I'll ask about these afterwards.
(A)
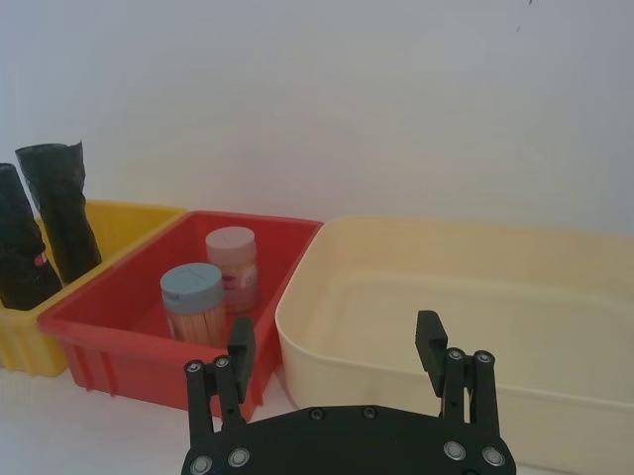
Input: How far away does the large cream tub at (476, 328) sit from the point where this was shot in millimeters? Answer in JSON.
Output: {"result_mm": 396}
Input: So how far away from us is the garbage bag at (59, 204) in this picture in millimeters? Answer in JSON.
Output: {"result_mm": 419}
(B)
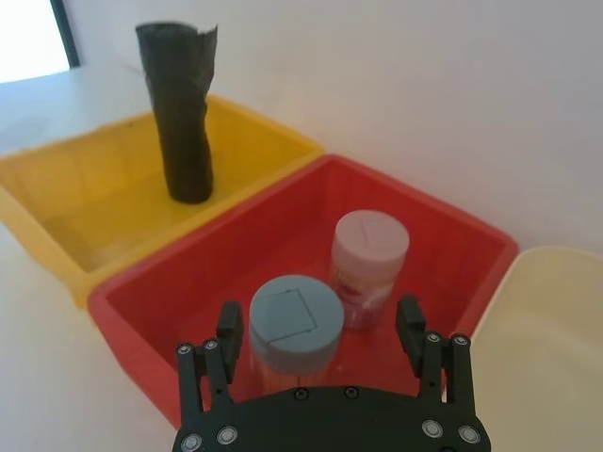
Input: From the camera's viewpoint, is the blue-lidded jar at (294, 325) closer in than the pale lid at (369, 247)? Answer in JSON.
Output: {"result": true}
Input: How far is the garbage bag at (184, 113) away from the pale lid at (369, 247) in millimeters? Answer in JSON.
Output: {"result_mm": 195}
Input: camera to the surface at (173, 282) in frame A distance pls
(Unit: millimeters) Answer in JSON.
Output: {"result_mm": 316}
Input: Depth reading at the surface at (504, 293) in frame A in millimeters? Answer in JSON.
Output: {"result_mm": 451}
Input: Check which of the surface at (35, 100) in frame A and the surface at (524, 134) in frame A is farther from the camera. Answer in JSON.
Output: {"result": "surface at (35, 100) in frame A"}
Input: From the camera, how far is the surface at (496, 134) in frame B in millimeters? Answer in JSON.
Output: {"result_mm": 322}
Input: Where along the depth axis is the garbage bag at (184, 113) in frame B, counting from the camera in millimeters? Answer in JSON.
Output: {"result_mm": 314}
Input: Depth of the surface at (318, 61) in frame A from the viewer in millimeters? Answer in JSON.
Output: {"result_mm": 466}
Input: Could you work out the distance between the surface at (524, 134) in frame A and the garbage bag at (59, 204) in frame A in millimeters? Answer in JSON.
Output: {"result_mm": 531}
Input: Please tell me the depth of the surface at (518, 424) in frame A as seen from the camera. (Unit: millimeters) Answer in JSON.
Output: {"result_mm": 235}
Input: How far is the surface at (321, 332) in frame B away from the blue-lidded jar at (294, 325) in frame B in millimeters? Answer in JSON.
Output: {"result_mm": 14}
